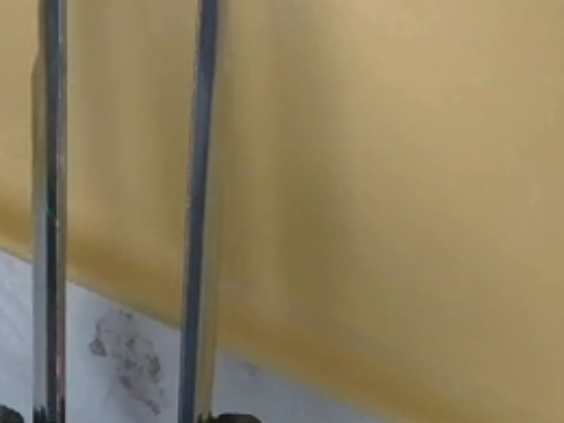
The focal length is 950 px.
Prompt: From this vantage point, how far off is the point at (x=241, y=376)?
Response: 0.181 m.

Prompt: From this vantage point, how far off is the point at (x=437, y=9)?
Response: 0.171 m.

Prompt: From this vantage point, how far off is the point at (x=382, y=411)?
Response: 0.174 m.

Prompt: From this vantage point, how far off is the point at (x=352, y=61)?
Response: 0.171 m.

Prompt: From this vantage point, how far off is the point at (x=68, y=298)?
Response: 0.177 m.

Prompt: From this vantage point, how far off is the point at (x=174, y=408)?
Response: 0.181 m.

